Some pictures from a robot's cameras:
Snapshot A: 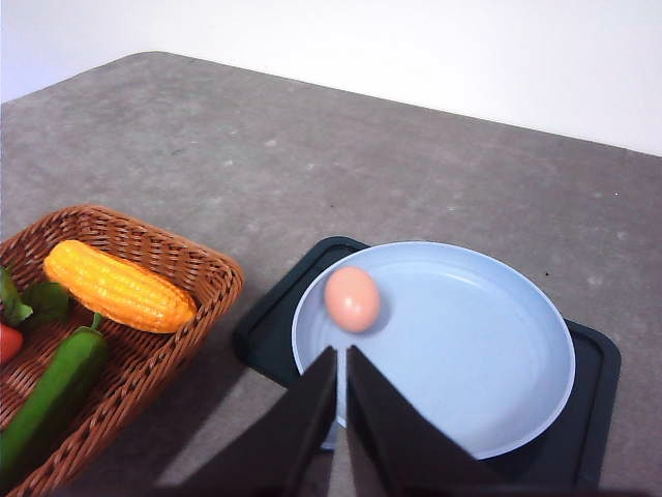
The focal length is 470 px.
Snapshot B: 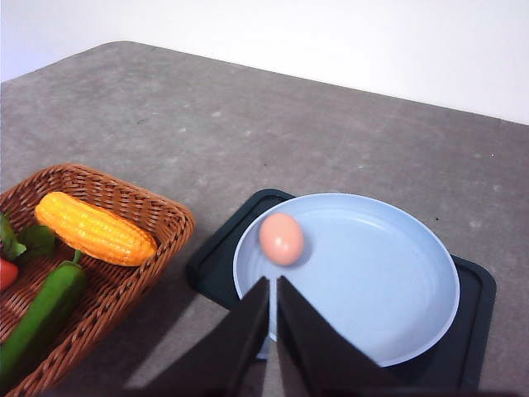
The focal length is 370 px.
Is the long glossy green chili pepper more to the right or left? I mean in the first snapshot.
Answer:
left
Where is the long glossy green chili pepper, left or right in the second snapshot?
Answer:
left
